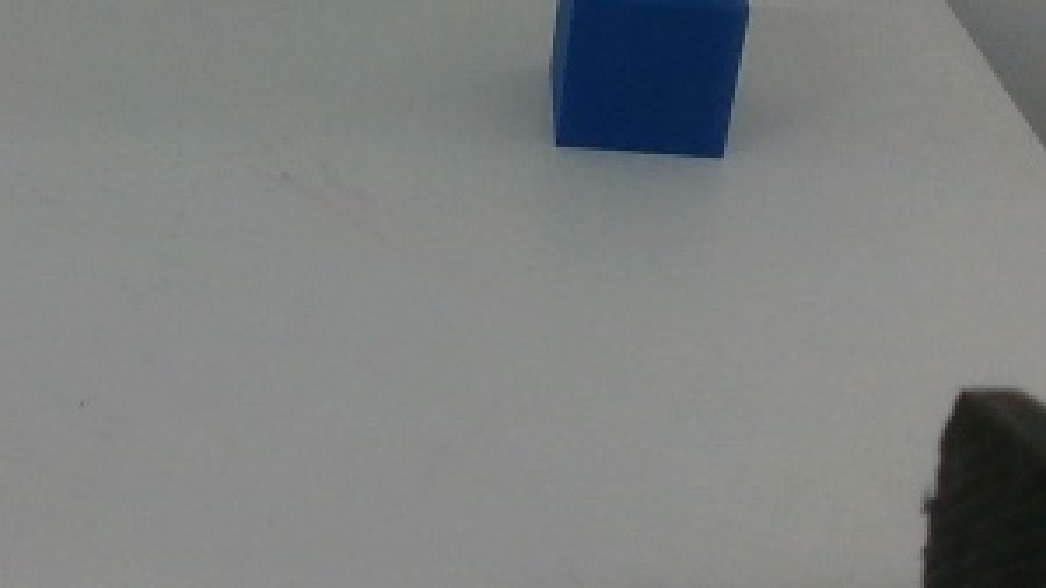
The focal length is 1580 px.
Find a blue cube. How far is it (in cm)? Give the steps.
Position in the image: (652, 40)
Edges: (554, 35), (742, 49)
Apparent size = √((742 - 554)² + (49 - 35)²) = 189 px
True size ≈ 5.3 cm
Distance = focal length · true size / apparent size = 1580 · 5.3 / 189 = 44.3 cm
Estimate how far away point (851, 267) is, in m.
0.42
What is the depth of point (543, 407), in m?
0.37
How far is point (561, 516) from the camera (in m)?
0.34
